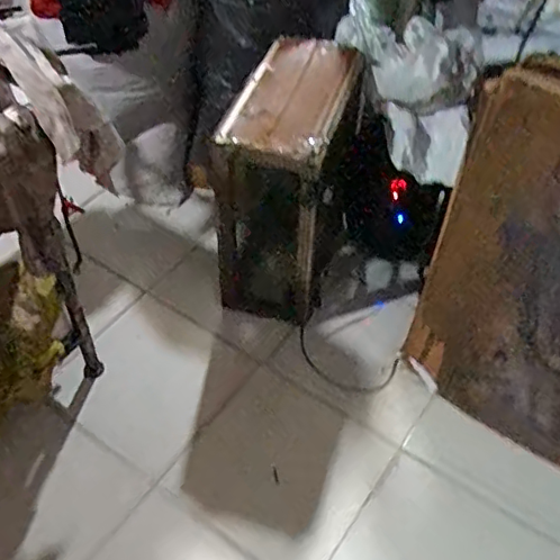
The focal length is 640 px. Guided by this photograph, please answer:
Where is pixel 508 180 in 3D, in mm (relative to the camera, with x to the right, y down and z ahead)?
(467, -203, 1311)

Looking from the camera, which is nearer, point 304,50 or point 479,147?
point 479,147

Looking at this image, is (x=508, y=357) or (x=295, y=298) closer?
(x=508, y=357)

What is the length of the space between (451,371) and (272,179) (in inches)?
25.11

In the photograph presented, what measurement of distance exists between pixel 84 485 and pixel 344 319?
803 millimetres

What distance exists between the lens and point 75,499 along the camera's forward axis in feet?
4.67

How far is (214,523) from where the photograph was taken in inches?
56.17

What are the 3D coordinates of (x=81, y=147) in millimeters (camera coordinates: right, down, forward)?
(-359, -239, 1160)

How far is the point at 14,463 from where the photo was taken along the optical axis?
142.1 centimetres

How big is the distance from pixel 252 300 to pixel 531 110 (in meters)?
0.83

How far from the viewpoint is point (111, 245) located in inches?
74.38

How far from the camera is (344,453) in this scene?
1518mm

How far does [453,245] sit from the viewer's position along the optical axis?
4.725 feet

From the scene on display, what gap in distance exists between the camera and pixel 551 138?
1252 mm

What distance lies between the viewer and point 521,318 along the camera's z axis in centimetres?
142.8

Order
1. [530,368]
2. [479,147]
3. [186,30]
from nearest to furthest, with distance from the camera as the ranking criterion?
[479,147] < [530,368] < [186,30]

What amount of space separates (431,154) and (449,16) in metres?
0.36

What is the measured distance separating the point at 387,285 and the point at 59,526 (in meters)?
1.08

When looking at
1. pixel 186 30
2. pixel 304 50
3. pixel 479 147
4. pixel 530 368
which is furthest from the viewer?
pixel 186 30

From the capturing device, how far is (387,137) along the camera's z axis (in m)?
1.68

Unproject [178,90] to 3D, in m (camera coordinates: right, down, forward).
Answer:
(-0.308, -0.573, 1.938)

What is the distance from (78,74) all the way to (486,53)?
43.40 inches

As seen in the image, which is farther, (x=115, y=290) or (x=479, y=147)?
(x=115, y=290)
